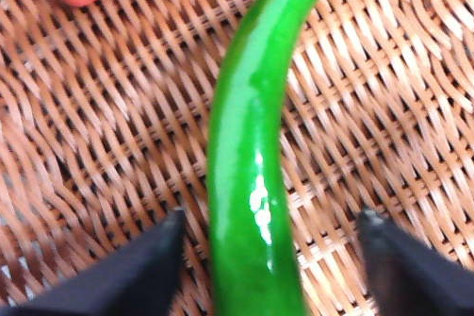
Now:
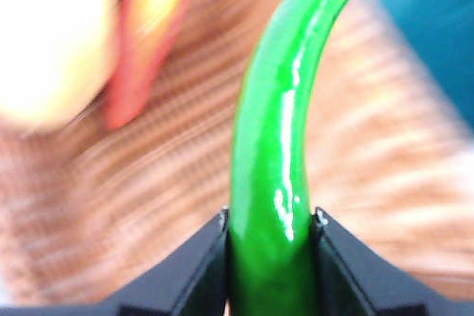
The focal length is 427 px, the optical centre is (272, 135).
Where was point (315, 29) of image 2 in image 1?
moved
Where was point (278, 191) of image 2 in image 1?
moved
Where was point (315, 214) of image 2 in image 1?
moved
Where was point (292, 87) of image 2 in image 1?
moved
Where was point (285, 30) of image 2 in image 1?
moved
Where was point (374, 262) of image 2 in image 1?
on the gripper
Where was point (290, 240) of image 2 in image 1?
moved
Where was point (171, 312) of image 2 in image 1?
on the gripper
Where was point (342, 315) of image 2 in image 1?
on the gripper
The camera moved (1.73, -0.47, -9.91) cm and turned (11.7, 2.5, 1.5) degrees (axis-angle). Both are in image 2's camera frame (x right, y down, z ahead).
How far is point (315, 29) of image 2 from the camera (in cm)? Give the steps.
Same point in image 1: it moved, so can't triangulate
Depth ~ 11.2 cm
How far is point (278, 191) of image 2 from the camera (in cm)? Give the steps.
Same point in image 1: it moved, so can't triangulate
Depth ~ 10.1 cm
